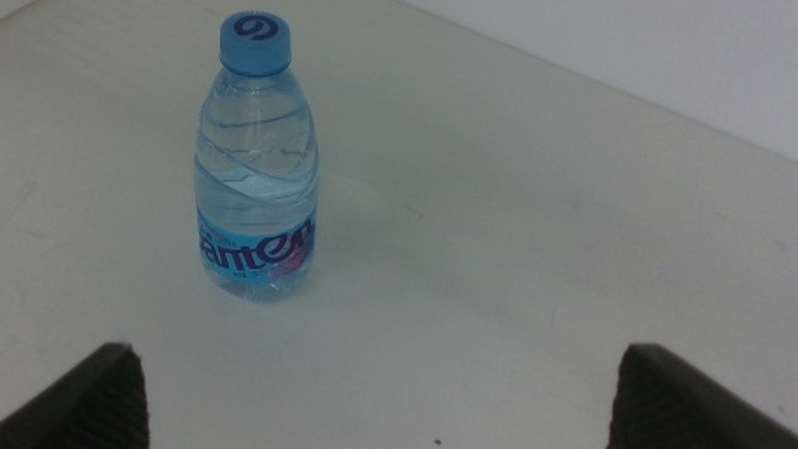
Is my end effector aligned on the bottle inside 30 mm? no
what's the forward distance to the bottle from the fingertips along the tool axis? roughly 263 mm
